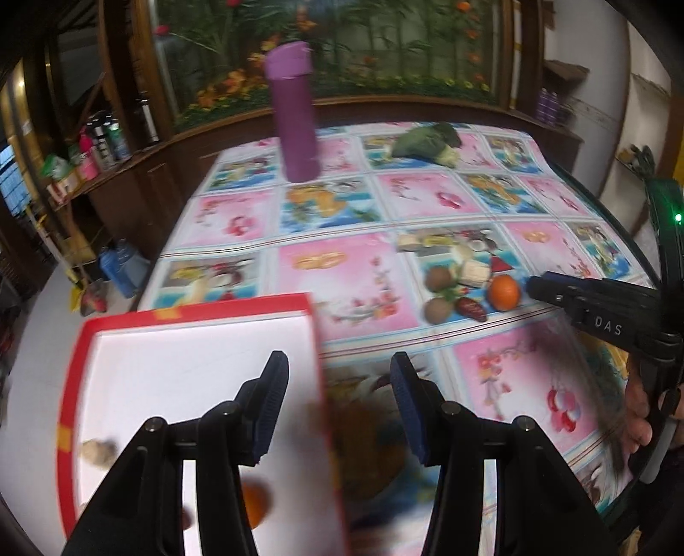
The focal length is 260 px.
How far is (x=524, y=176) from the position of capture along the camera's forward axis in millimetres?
400

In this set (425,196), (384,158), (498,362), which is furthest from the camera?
(384,158)

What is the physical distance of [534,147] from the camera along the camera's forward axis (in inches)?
17.81

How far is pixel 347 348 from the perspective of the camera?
0.209 meters

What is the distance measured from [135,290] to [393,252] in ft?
5.527

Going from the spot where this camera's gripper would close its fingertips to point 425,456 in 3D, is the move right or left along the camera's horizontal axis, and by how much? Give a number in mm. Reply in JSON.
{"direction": "right", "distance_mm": 26}

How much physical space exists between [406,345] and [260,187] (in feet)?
1.110

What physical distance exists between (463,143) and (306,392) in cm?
55.7

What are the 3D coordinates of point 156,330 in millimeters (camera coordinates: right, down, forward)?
(-180, 41, 213)

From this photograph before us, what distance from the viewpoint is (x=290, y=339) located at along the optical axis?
0.210m

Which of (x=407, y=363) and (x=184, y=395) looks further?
(x=184, y=395)

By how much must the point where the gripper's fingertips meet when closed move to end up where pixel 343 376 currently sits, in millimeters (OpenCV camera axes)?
(3, 32, 63)

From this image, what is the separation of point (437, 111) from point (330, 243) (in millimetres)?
1207

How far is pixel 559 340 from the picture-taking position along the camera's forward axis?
18.6 centimetres

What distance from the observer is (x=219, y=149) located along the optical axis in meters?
1.088

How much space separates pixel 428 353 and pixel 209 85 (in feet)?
4.696

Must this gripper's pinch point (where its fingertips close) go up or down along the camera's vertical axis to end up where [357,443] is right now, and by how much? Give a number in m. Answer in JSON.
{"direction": "down", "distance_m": 0.071}

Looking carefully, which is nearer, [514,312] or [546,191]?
[514,312]

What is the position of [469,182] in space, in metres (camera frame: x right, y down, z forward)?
(0.215, -0.177, 0.374)

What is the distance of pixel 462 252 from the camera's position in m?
0.268

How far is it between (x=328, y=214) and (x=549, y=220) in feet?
1.132

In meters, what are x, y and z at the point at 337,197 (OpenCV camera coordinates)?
(-0.003, -0.128, 0.354)

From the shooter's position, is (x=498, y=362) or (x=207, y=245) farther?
(x=207, y=245)

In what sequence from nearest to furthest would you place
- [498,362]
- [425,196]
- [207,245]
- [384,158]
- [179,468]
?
[179,468], [498,362], [207,245], [425,196], [384,158]

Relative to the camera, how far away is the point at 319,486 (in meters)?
0.135

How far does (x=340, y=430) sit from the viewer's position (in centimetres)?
16.6

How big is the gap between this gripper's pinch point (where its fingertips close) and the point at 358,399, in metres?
0.069
